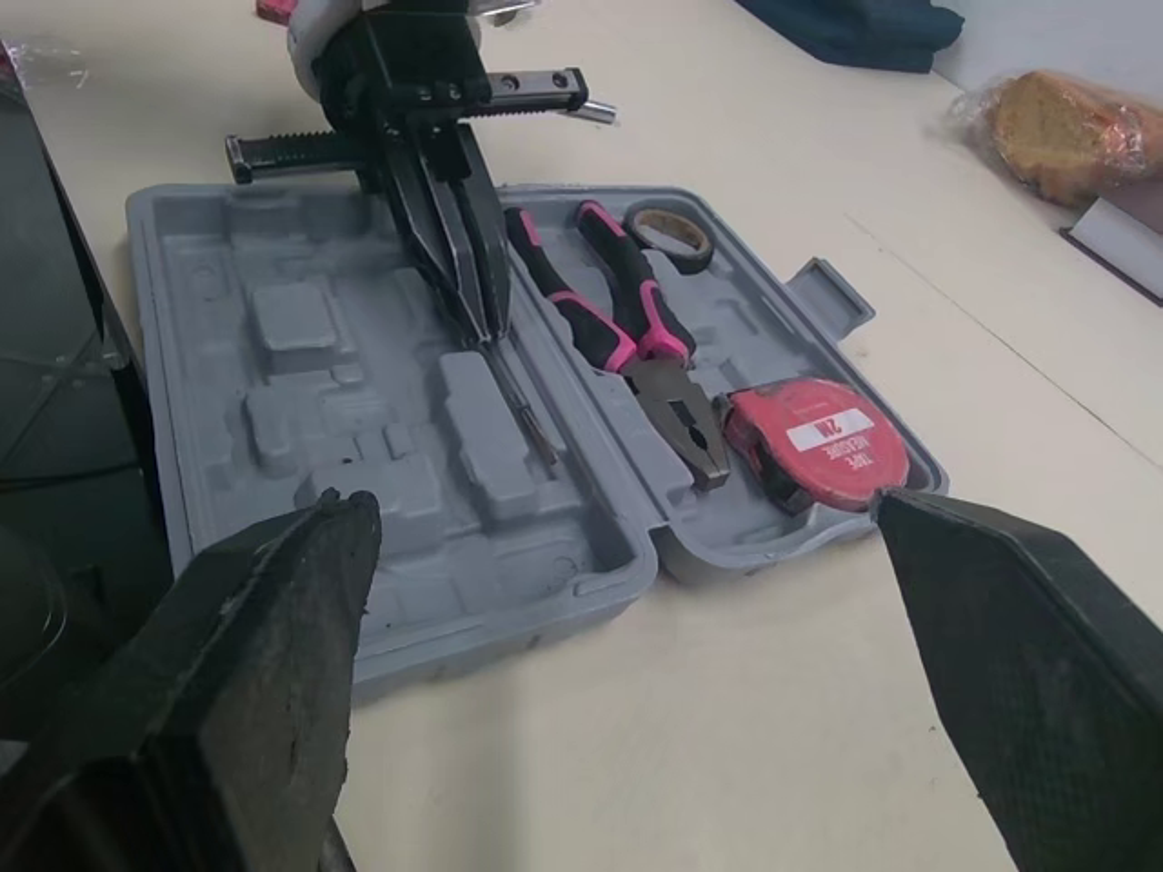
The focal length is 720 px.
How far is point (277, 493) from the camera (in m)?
0.20
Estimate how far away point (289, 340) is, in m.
0.23
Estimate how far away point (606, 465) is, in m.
0.23
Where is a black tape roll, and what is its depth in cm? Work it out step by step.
Location: (660, 227)
Edge pixels: (632, 209), (709, 260)
Size in the image = √((709 − 632)² + (260 − 209)²) = 92 px
Real size ≈ 4.6 cm
Distance = focal length × real size / size in the image = 720 × 4.6 / 92 = 36.0 cm
